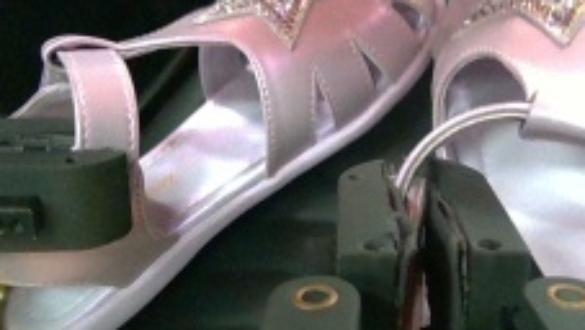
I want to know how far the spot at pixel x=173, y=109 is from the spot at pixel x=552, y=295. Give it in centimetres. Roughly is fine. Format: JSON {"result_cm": 20}
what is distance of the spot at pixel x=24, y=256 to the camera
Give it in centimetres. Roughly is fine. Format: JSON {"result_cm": 15}
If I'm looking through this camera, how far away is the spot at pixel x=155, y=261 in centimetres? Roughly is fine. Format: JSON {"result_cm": 18}
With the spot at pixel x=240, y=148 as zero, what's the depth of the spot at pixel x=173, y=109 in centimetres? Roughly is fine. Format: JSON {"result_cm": 5}
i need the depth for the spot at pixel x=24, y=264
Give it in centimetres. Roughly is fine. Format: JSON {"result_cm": 15}
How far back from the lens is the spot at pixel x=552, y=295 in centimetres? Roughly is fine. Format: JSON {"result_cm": 7}
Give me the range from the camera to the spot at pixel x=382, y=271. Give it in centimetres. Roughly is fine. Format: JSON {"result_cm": 8}
